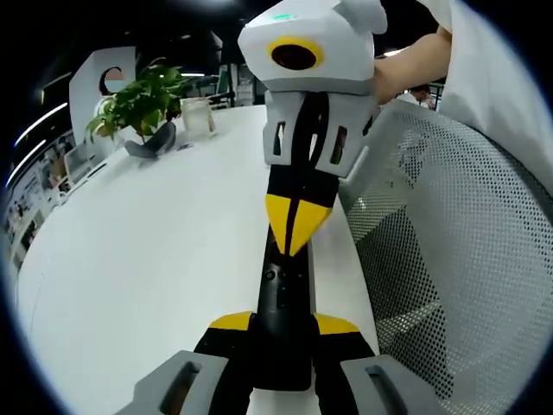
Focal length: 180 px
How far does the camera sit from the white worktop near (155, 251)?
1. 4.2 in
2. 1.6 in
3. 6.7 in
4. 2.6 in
3
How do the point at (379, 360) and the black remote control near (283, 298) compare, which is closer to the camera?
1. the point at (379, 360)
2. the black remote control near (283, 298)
1
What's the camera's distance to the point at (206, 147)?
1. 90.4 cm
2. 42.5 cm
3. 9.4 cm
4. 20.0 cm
2
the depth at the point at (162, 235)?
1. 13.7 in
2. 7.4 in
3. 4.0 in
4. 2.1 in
2
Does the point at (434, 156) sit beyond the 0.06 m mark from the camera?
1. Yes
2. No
1
